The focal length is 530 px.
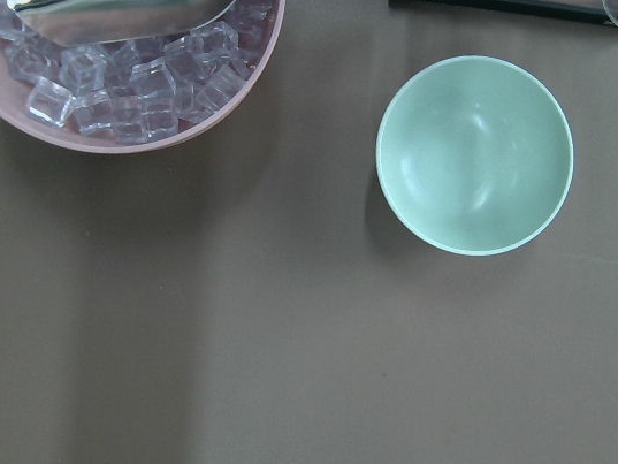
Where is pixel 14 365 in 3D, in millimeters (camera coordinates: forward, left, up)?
(387, 212, -96)

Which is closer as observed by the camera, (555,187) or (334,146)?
(555,187)

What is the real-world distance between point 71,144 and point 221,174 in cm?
11.6

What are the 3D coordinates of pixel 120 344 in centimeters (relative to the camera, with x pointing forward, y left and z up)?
(39.1, 13.7, -8.2)

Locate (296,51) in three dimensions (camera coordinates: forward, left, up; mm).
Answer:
(405, 10, 138)

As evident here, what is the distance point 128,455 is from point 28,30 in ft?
0.974

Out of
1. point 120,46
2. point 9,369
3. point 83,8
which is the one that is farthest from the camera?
point 9,369

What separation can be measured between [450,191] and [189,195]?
7.73 inches

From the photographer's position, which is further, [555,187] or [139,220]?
[139,220]

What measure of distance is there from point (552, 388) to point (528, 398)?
0.021m

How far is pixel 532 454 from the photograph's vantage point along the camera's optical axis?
0.405 m

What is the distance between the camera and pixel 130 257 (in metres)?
0.394

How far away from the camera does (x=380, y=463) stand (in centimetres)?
39.9

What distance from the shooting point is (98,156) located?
395mm

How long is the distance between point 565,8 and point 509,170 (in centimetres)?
13.6

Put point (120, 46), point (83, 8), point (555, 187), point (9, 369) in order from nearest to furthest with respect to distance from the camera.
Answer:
1. point (83, 8)
2. point (120, 46)
3. point (555, 187)
4. point (9, 369)

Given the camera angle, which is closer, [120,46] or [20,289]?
[120,46]

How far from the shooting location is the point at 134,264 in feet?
1.291

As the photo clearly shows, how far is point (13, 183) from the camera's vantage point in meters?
0.391

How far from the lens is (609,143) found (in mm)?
415

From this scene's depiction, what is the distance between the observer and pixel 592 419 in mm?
408

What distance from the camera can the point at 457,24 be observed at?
0.412 m

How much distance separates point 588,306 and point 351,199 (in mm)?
202
